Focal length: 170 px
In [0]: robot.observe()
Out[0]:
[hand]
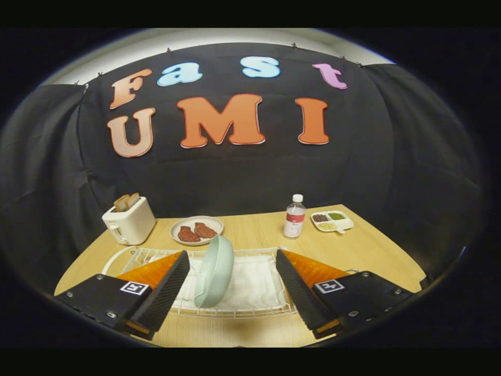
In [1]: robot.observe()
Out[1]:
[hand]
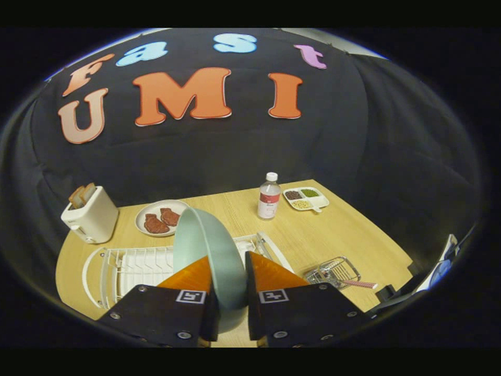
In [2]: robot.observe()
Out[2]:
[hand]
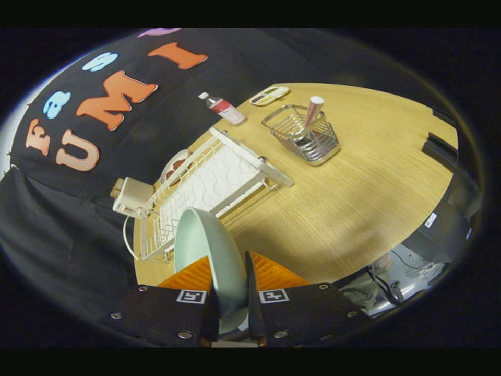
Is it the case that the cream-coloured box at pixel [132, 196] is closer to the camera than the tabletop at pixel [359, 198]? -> no
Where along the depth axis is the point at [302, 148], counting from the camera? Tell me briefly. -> About 10.3 inches.
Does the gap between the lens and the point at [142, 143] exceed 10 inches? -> yes
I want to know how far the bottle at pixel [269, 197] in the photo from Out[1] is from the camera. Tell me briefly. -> I'd say 18.6 inches.
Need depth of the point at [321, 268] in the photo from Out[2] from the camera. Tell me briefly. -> Somewhere near 7.5 inches.
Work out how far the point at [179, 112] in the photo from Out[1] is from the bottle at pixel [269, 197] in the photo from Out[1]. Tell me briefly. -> I'd say 17.8 inches.
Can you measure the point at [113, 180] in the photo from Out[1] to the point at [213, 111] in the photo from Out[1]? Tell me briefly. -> I get 20.9 inches.
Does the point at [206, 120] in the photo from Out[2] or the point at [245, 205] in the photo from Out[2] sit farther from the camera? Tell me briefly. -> Probably the point at [206, 120] in the photo from Out[2].
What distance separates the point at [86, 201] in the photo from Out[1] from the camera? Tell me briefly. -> It's 13.0 inches away.
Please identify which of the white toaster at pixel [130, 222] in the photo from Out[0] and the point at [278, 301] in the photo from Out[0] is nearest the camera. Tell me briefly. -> The point at [278, 301] in the photo from Out[0] is in front.
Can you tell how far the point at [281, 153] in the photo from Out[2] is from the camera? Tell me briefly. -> Its depth is about 13.7 inches.
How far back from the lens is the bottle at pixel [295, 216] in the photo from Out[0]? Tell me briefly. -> Approximately 19.8 inches.
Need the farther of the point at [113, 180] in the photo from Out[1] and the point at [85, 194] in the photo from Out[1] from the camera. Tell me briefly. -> Looks like the point at [113, 180] in the photo from Out[1].
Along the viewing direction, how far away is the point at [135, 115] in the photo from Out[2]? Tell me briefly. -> Somewhere near 22.5 inches.
